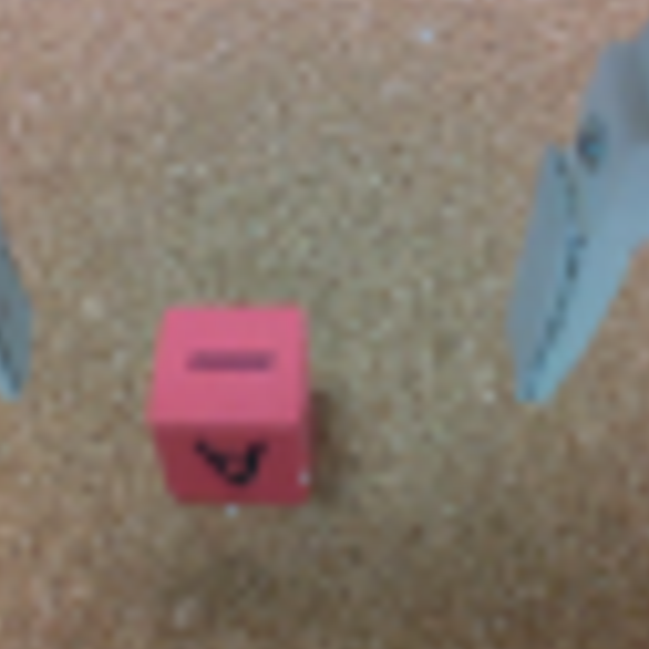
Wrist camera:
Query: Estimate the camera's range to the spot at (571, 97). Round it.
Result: 36 centimetres
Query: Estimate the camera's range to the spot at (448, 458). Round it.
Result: 28 centimetres
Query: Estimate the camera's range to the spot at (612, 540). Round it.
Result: 26 centimetres
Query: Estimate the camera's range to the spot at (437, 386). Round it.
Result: 29 centimetres
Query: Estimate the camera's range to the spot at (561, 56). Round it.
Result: 37 centimetres
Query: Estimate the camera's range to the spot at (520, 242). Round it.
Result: 32 centimetres
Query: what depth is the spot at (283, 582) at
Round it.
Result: 26 centimetres
